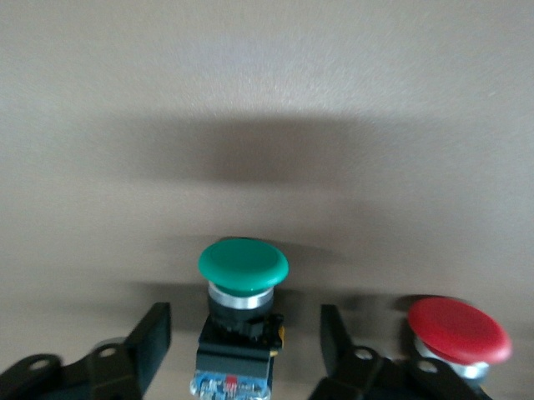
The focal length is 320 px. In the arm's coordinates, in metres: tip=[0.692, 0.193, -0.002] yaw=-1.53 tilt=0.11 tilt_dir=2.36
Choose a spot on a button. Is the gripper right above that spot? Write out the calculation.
Button: at (243, 266)
Spot straight below the gripper: (247, 318)
Gap right in the picture: about 0.003 m
Gap up in the picture: about 0.038 m
Picture right, in the arm's axes = (cos(yaw), sin(yaw)) = (cos(-1.53), sin(-1.53)) = (0.041, -0.999)
Picture up, in the arm's axes = (-sin(yaw), cos(yaw)) = (0.999, 0.041)
Move = gap right * picture right + gap up * picture up = 0.003 * (0.041, -0.999) + 0.038 * (0.999, 0.041) = (0.038, -0.001) m
Target = tip + move = (0.692, 0.193) + (0.038, -0.001) = (0.730, 0.192) m
Distance to move = sqrt(0.038^2 + (-0.001)^2) = 0.038 m
Lined up (within 0.02 m)? 0.038 >= 0.02, so no
